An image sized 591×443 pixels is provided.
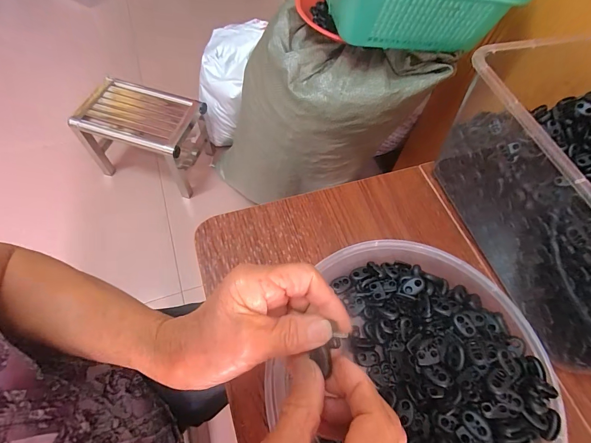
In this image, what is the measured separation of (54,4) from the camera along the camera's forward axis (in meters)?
1.356

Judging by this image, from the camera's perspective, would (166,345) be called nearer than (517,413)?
Yes

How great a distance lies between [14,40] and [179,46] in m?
0.746

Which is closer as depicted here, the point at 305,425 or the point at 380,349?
the point at 305,425

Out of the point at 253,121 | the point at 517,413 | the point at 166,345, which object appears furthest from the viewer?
the point at 253,121

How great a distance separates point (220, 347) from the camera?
0.592ft

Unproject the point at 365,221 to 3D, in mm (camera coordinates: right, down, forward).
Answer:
(78, 0, 354)

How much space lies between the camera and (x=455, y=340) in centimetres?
26.4

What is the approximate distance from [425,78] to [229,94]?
0.506 m

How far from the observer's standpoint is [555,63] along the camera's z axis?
19.09 inches

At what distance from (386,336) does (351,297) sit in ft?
0.163

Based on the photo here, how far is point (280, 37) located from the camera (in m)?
0.531

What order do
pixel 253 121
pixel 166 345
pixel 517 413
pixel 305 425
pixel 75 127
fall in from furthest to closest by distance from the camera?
pixel 75 127 > pixel 253 121 > pixel 517 413 > pixel 166 345 > pixel 305 425

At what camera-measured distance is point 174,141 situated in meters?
0.776

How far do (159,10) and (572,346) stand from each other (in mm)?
2014

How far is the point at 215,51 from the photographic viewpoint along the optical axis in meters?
0.858

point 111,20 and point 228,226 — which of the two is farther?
point 111,20

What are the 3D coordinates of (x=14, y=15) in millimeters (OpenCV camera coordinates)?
(-1231, -903, 1383)

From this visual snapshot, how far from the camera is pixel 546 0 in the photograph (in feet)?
1.499

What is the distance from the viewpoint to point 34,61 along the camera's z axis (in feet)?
4.783

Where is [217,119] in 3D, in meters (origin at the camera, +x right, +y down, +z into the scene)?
(-0.225, -0.293, 0.908)

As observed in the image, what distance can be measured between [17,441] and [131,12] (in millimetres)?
1882

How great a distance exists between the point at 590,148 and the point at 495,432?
1.026 feet
